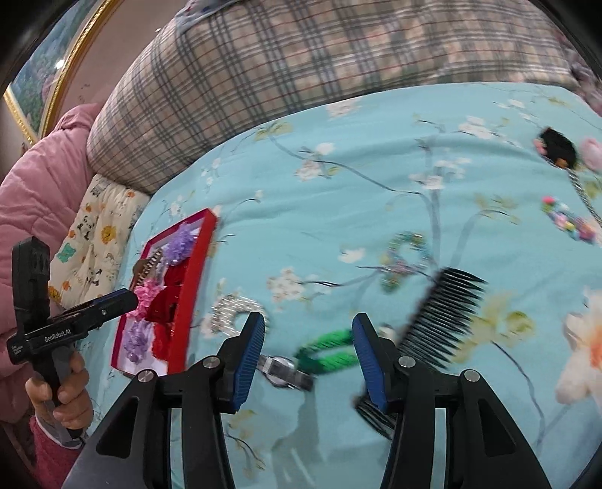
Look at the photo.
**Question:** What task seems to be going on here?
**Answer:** Someone seems to be using handheld grippers to tidy small accessories into a box.

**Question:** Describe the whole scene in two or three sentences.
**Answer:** A black two-fingered gripper with blue pads reaches over a light blue floral sheet scattered with hair accessories and jewellery. A red-edged box holding purple, pink and red items sits on the left, near pillows and a pink cloth. On the left, a hand holds a second black device, and a plaid bolster lies along the back.

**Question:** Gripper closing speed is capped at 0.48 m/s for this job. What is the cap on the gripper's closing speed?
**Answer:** The gripper's closing speed is capped at 0.48 m/s.

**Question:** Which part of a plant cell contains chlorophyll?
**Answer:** The chloroplasts

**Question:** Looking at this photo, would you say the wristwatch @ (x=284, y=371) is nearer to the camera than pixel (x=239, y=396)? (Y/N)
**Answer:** N

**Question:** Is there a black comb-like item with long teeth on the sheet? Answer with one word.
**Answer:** Yes

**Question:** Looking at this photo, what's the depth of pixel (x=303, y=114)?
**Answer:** Its depth is about 0.372 meters.

